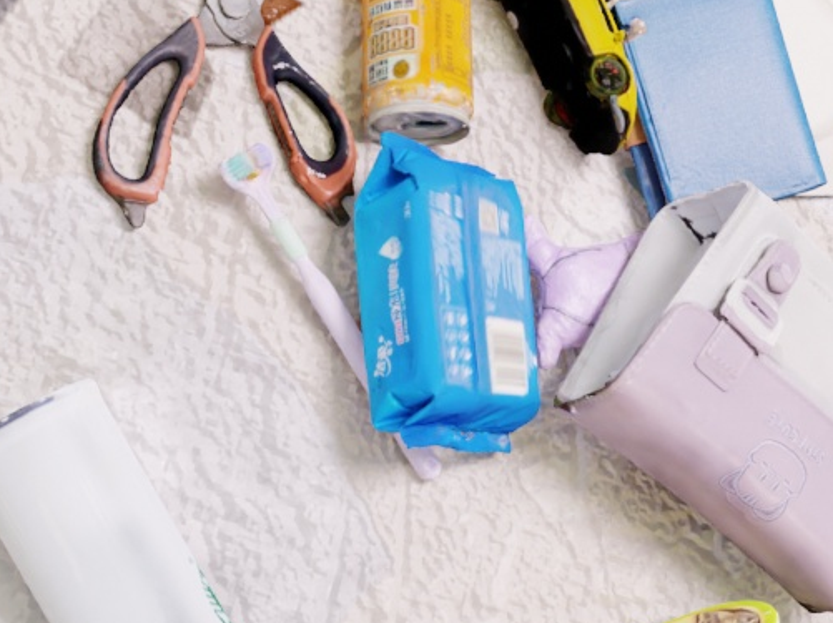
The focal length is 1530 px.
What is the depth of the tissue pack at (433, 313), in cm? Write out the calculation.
Edges: (401, 134), (423, 449)
Physical size parallel to the image plane ~ 15.8 cm
Size in the image = sqrt((423 - 401)**2 + (449 - 134)**2) = 316 px
Depth = focal length * physical size / size in the image = 1530 * 15.8 / 316 = 76.5 cm
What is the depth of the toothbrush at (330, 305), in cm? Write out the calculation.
Edges: (241, 149), (420, 479)
Physical size parallel to the image plane ~ 18.7 cm
Size in the image = sqrt((420 - 241)**2 + (479 - 149)**2) = 375 px
Depth = focal length * physical size / size in the image = 1530 * 18.7 / 375 = 76.3 cm
